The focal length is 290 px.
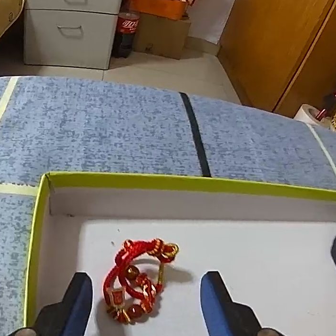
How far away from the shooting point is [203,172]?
0.207 metres

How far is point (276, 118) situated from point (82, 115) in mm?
196

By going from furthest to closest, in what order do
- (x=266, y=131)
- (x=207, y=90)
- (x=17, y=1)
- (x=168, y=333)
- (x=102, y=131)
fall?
(x=207, y=90)
(x=17, y=1)
(x=266, y=131)
(x=102, y=131)
(x=168, y=333)

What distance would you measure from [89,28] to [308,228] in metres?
1.152

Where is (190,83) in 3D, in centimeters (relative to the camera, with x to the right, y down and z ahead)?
(10.9, -40.2, 135.6)

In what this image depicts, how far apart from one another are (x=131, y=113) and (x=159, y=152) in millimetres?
46

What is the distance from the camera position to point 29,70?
3.634 ft

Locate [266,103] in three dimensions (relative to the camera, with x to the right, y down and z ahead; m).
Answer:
(0.393, -0.262, 1.100)

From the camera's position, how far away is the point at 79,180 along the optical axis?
0.139m

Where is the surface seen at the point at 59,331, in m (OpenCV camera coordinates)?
(-0.031, 0.047, 0.071)

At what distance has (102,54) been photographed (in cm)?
118.0

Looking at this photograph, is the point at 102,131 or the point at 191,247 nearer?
the point at 191,247

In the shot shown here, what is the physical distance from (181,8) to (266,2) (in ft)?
1.356

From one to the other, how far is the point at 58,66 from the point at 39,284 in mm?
1247

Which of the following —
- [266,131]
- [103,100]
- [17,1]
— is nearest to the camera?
[103,100]

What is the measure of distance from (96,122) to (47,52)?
1.110 metres

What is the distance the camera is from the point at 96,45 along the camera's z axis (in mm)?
1146

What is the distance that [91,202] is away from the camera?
15.1 centimetres

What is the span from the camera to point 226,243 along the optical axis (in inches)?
6.73

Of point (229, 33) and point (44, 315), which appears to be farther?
point (229, 33)

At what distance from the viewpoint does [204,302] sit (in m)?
0.106

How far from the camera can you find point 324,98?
98.9 centimetres

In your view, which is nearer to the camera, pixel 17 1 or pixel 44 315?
pixel 44 315
